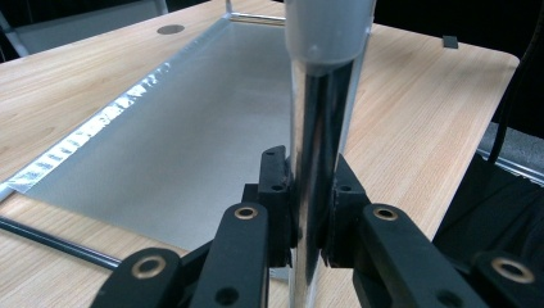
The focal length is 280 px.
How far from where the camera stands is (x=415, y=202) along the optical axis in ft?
0.718

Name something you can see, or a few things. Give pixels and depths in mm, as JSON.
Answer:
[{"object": "shiny corner post", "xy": [317, 159], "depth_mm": 68}]

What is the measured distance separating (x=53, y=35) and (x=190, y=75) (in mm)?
1412

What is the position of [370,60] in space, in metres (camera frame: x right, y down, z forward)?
(0.144, -0.134, 0.401)

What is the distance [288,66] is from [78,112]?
27.0 cm

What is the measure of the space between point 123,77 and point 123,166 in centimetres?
18.5

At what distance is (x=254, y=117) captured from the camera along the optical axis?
305 mm

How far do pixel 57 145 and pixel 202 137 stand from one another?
0.478ft

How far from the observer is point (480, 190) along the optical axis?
11.34 inches

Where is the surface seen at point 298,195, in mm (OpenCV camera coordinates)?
(7, 12, 76)

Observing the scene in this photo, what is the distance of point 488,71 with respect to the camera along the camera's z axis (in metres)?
0.372

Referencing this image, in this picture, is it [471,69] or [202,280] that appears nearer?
[202,280]

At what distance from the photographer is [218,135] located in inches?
11.20

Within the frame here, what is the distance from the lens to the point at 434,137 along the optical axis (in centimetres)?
27.5

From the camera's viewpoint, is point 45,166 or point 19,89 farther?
point 19,89

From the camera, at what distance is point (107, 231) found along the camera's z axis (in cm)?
20.6

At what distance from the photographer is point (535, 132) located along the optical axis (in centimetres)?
110.1
